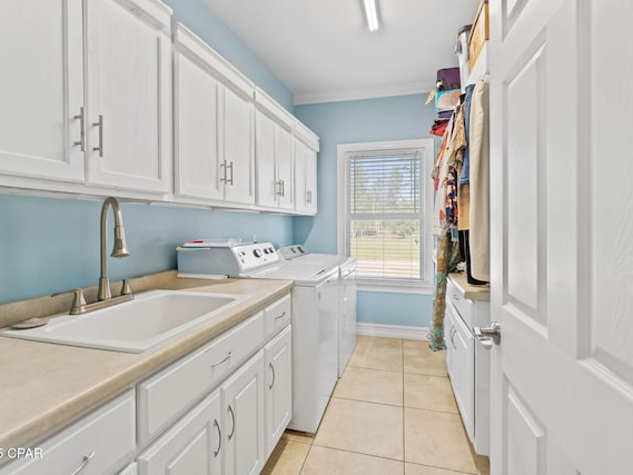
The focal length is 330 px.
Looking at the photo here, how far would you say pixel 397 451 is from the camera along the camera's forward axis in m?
1.83

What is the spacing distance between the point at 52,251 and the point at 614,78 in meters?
1.70

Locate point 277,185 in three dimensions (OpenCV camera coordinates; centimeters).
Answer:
(-30, -41, 261)

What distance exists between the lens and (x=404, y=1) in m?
2.18

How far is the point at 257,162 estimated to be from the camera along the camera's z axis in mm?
2268

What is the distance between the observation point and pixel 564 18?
0.58 meters

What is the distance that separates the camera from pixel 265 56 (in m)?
2.92

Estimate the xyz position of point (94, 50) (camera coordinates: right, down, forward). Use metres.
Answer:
(-0.73, -0.62, 1.09)

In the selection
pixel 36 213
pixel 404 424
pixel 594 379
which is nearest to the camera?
pixel 594 379

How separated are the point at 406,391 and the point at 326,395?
662mm

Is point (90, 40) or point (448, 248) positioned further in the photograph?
point (448, 248)

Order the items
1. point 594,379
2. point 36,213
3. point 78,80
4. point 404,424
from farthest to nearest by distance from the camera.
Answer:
point 404,424
point 36,213
point 78,80
point 594,379

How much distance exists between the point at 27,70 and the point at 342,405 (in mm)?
2319

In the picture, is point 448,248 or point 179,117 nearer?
point 179,117

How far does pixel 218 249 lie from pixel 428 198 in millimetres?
2368

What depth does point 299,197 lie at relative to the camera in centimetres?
311

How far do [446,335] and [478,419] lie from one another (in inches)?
37.3

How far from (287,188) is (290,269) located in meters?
0.77

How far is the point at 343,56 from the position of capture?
2897 mm

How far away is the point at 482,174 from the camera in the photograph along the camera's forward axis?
1.50 meters

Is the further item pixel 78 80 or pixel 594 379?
pixel 78 80

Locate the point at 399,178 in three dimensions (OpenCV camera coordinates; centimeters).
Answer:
(92, -65, 362)

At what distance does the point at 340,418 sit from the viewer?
212cm
